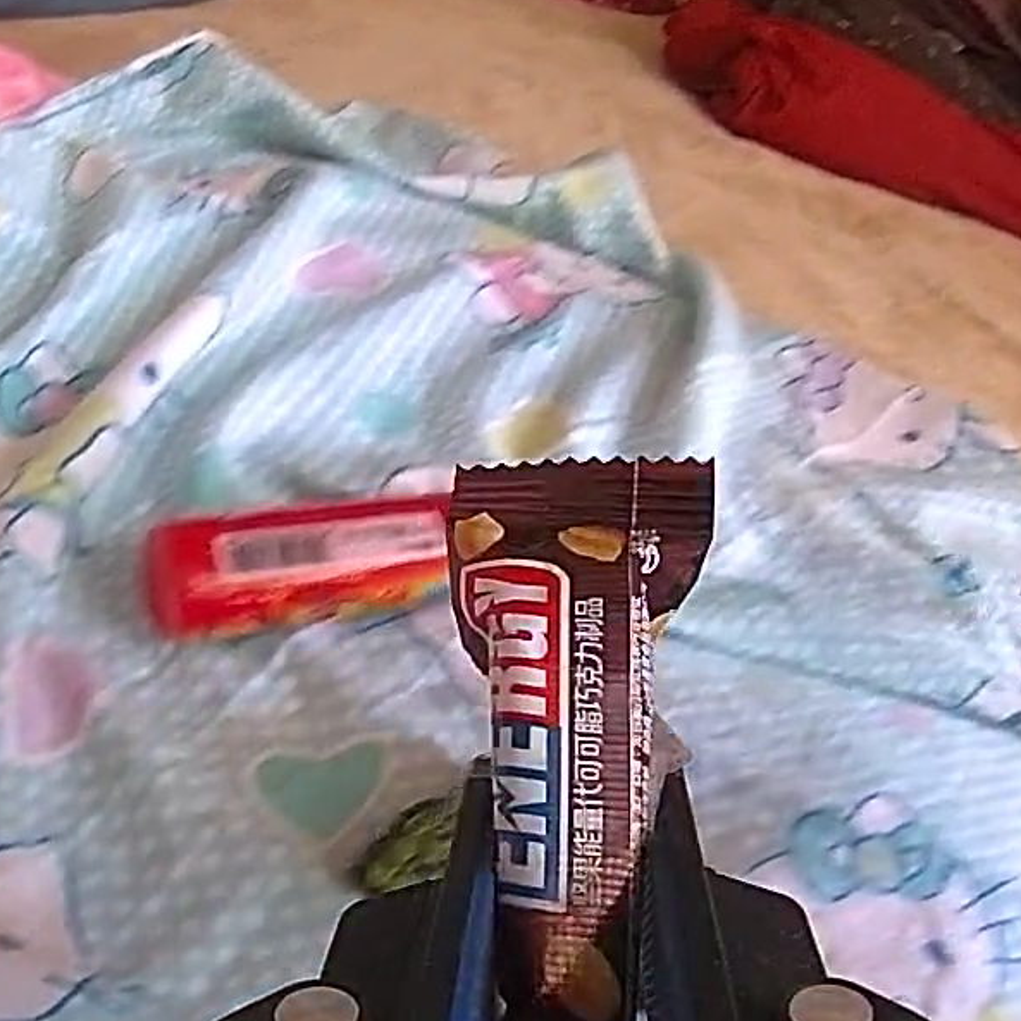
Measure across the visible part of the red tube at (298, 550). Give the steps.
Physical span ≈ 2.7 cm
Edges: (291, 509), (312, 619)
Span in pixels = √((312 − 291)² + (619 − 509)²) = 112 px
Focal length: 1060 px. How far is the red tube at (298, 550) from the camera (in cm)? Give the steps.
Distance = focal length × physical span ÷ span in pixels = 1060 × 2.7 ÷ 112 = 25.6 cm
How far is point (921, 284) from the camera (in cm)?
61.9
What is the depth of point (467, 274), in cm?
40.1
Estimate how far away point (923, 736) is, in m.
0.289
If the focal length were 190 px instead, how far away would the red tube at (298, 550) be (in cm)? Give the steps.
Distance = focal length × physical span ÷ span in pixels = 190 × 2.7 ÷ 112 = 4.6 cm
